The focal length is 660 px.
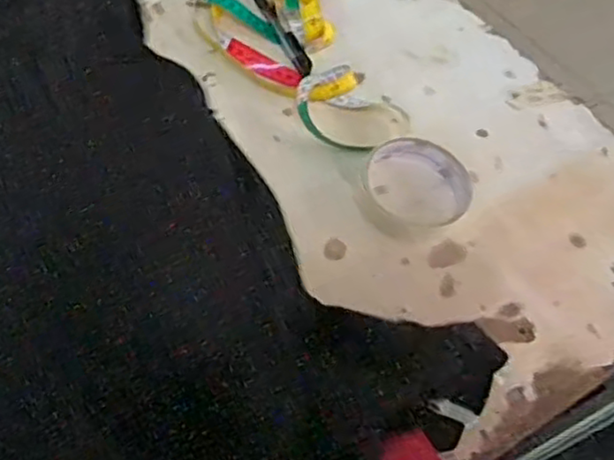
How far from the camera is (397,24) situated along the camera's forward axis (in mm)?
652

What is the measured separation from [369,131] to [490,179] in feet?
0.334

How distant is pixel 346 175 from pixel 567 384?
208 millimetres

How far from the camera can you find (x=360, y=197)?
0.542 metres

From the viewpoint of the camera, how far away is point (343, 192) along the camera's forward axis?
546mm

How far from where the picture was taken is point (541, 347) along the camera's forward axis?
52.5 cm

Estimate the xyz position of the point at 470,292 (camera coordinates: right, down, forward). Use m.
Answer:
(0.114, 0.044, 0.532)

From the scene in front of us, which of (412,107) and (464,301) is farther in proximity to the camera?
(412,107)

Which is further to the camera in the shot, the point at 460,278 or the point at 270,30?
the point at 270,30

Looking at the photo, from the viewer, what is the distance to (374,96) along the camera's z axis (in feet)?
1.987

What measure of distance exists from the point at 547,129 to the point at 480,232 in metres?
0.131

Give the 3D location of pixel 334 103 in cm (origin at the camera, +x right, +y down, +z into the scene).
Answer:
(2.2, -11.1, 59.3)

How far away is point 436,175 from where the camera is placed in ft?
1.865

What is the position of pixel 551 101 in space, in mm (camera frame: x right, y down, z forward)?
(206, -114, 630)

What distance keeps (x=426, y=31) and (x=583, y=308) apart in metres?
0.277

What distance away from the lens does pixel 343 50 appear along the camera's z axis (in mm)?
623

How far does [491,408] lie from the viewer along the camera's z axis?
0.493m

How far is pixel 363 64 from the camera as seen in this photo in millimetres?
615

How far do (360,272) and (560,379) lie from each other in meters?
0.148

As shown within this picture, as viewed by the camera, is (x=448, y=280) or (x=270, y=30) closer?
(x=448, y=280)

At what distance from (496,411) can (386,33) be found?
34.5cm
